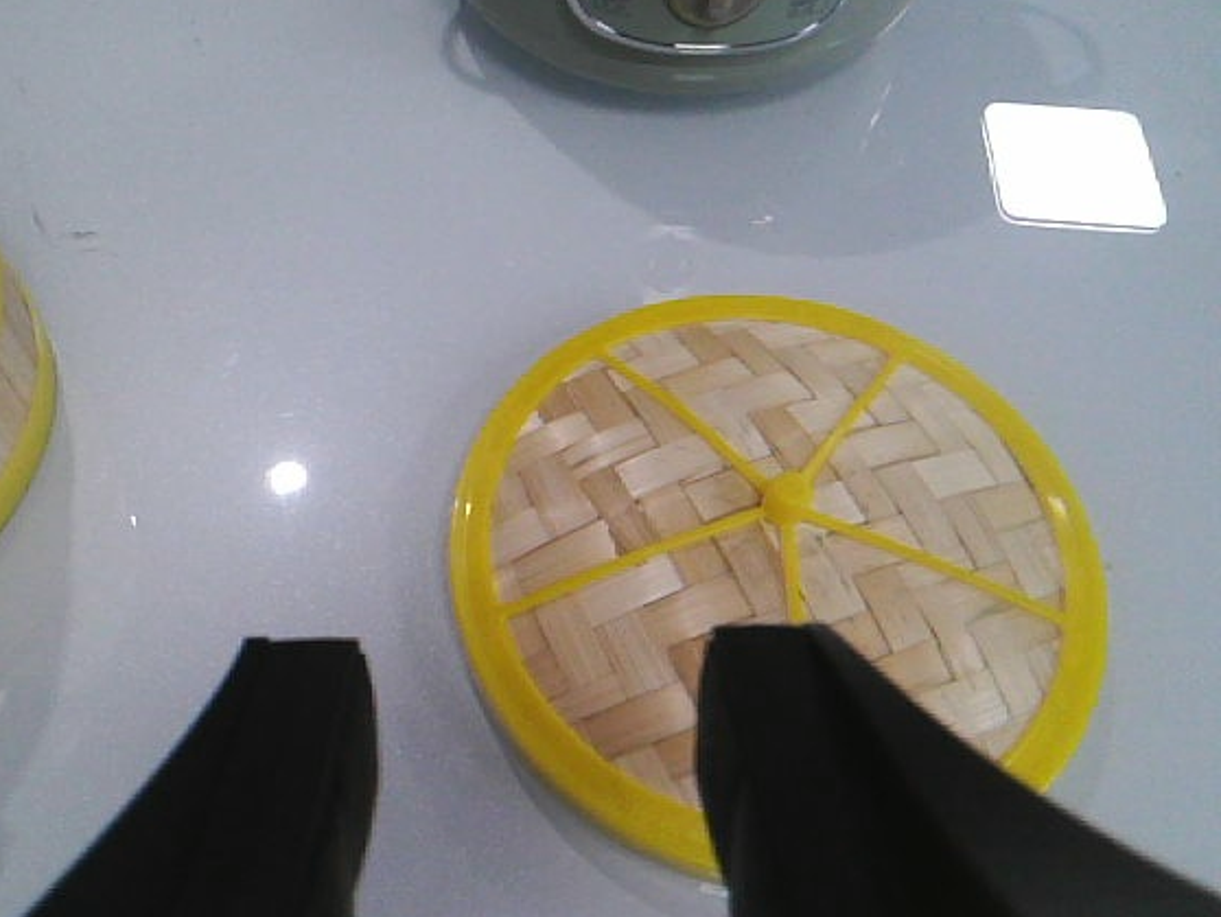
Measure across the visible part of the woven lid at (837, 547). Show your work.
True size ≈ 21.9 cm
Edges: (466, 645), (1069, 487)
Size in the image = √((1069 - 466)² + (645 - 487)²) = 623 px
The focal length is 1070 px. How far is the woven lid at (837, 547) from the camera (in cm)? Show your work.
Distance = focal length × true size / size in the image = 1070 × 21.9 / 623 = 37.6 cm
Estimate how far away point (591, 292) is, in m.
0.46
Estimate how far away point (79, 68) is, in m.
0.53
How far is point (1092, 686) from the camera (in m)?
0.34
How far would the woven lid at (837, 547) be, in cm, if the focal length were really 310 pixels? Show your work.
Distance = focal length × true size / size in the image = 310 × 21.9 / 623 = 10.9 cm
